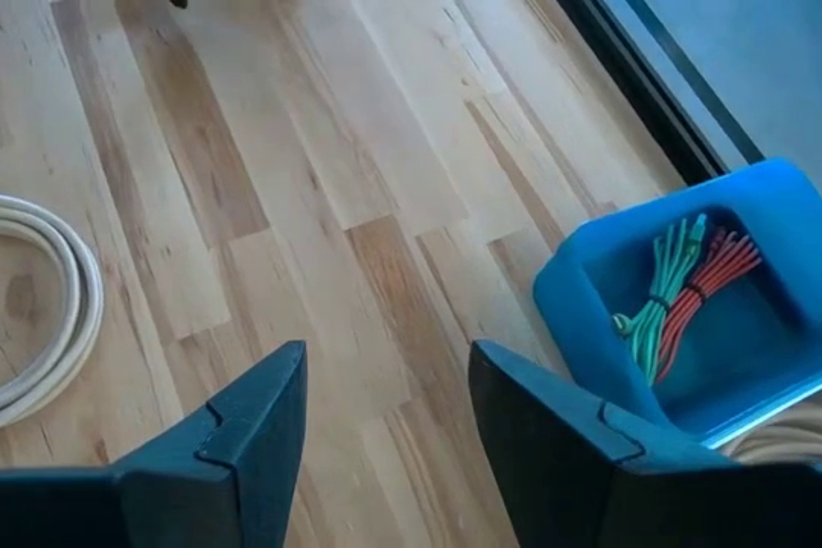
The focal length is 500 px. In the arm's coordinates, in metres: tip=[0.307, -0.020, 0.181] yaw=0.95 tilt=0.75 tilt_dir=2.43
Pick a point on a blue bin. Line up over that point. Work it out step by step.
Blue bin: pixel (751, 343)
Where the gripper would land: (338, 433)
Gap right in the image ≈ 0.290 m
Gap up in the image ≈ 0.064 m
Image right, in the arm's axes = (cos(yaw), sin(yaw)) = (cos(0.95), sin(0.95)) = (0.582, 0.813)
Image up, in the arm's axes = (-sin(yaw), cos(yaw)) = (-0.813, 0.582)
Move = gap right × image right + gap up × image up = 0.290 × (0.582, 0.813) + 0.064 × (-0.813, 0.582) = (0.117, 0.273) m
Target = tip + move = (0.307, -0.020) + (0.117, 0.273) = (0.424, 0.253) m
Distance to move = √(0.117² + 0.273²) = 0.297 m
Lined up to begin with (within 0.02 m)? 0.297 ≥ 0.02, so no
